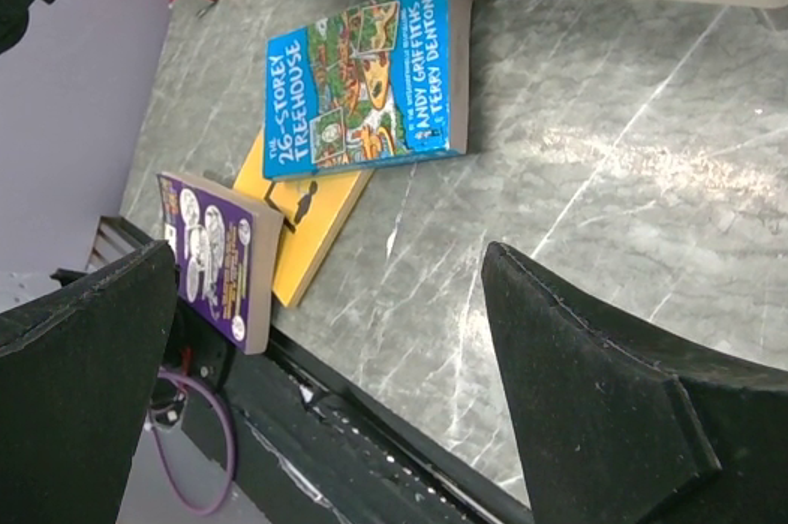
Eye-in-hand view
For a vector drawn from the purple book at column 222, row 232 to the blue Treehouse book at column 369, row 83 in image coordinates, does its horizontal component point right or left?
right

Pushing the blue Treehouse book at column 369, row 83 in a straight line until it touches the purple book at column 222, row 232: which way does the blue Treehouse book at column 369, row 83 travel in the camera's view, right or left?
left

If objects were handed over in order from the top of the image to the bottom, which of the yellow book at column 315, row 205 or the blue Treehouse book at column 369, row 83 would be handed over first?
the blue Treehouse book

